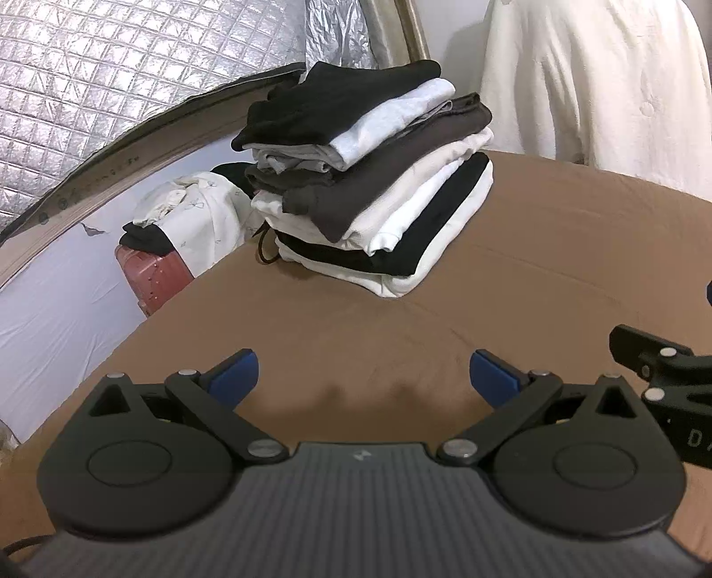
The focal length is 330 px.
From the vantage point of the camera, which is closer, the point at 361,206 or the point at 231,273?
the point at 361,206

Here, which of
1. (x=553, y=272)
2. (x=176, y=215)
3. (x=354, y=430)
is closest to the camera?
(x=354, y=430)

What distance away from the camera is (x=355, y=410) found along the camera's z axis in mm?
381

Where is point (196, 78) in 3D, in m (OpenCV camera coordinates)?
(-0.432, -0.550, 0.672)

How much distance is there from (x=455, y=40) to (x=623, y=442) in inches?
58.55

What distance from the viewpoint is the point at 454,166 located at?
53.3 centimetres

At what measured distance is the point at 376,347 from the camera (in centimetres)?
45.1

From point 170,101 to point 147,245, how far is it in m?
0.386

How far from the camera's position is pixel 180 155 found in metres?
0.850

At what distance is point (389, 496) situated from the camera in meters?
0.050

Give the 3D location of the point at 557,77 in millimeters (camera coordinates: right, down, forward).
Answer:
(563, -598, 678)

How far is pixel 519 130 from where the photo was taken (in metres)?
0.887

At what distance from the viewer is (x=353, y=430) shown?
360 mm

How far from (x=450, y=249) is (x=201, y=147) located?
2.695 feet

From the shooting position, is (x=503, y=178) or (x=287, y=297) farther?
(x=503, y=178)

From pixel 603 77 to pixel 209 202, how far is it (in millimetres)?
1065

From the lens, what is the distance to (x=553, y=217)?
603 millimetres

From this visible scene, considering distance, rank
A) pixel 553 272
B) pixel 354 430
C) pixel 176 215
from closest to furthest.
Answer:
pixel 354 430 → pixel 553 272 → pixel 176 215

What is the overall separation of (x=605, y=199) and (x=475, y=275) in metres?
0.462

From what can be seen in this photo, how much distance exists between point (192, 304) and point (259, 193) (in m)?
0.261

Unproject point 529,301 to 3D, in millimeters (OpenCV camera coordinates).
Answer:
(256, 22, 455)

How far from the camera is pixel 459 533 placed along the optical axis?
0.040 m

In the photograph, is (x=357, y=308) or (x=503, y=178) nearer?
(x=357, y=308)
